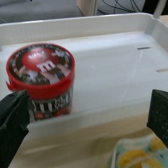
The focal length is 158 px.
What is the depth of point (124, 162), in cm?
18.8
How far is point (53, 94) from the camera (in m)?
0.137
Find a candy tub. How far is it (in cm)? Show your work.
Position in the image: (40, 77)
Edge pixels: (9, 81), (72, 83)
Span in the image = sqrt((72 - 9)^2 + (83 - 81)^2) = 63 px
True span: about 5.5 cm
Distance from the camera = focal length * true span / span in the image = 158 * 5.5 / 63 = 13.8 cm
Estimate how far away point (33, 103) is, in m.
0.143
